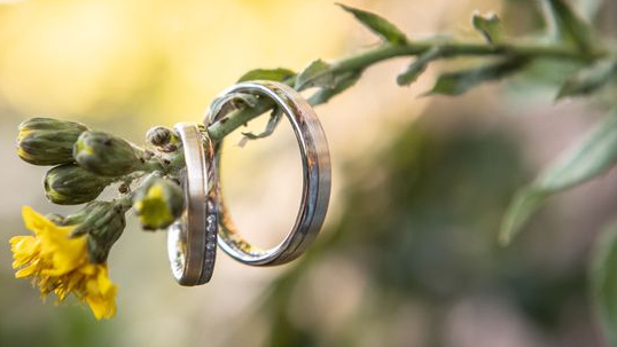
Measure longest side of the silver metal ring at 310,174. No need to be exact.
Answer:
0.02 m.
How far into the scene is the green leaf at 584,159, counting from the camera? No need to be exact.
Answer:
0.18 m.
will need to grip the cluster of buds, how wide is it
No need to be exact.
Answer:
0.02 m.
